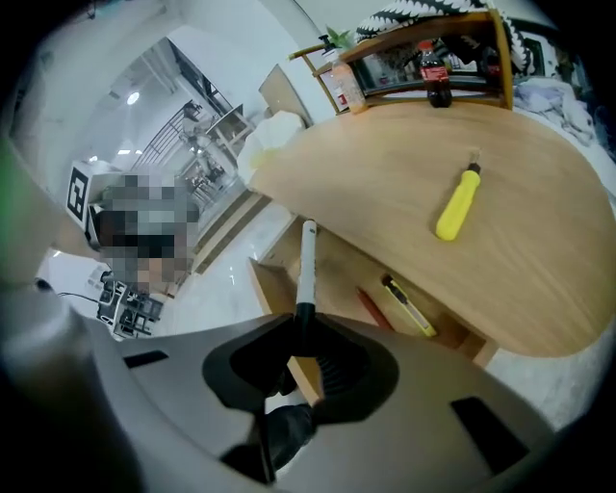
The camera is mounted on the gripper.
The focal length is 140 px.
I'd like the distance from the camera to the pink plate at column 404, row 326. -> I can't see the pink plate here.
